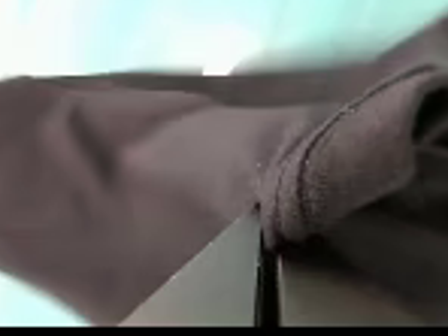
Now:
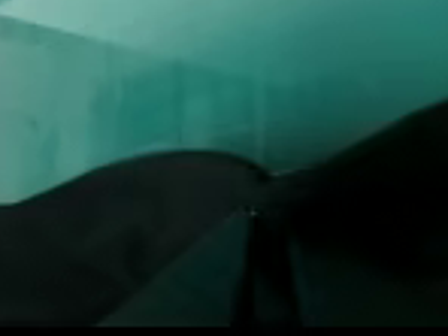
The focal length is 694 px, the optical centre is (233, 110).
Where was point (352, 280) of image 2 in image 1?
on the gripper
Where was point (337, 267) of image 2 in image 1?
on the gripper
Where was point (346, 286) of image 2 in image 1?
on the gripper
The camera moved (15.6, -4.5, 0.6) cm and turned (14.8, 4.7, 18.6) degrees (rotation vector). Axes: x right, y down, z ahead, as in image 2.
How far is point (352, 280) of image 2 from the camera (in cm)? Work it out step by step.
Match in image 1: it moves with the camera, so can't triangulate
Estimated depth ≈ 12.2 cm
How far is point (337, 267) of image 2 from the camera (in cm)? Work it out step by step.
Match in image 1: it moves with the camera, so can't triangulate
Estimated depth ≈ 12.8 cm
